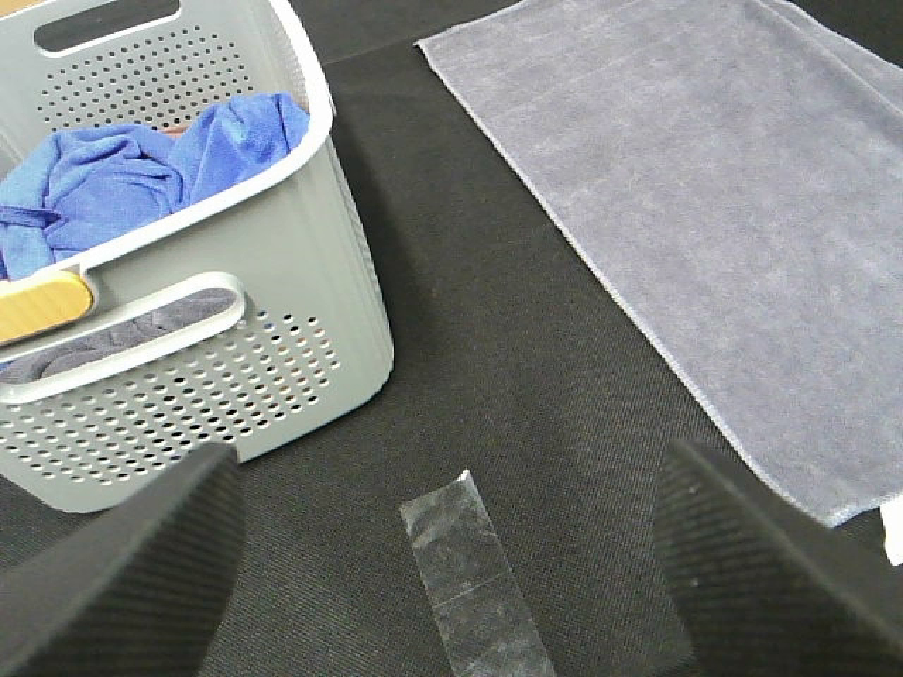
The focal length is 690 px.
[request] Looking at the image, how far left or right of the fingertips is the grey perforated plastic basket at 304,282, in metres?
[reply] left: 0.068
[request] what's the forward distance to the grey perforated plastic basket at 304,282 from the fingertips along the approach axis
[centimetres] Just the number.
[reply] 22.4
